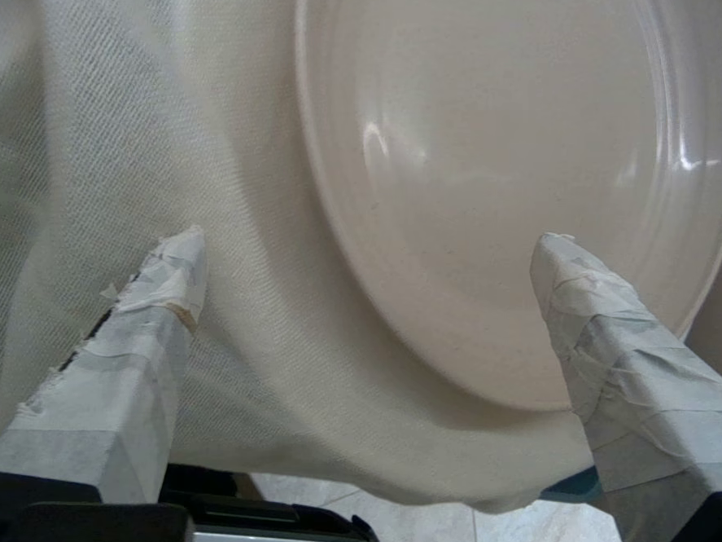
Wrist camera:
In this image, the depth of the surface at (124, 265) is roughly 4 inches.
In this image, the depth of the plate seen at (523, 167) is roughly 8 inches.
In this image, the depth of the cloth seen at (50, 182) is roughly 4 inches.
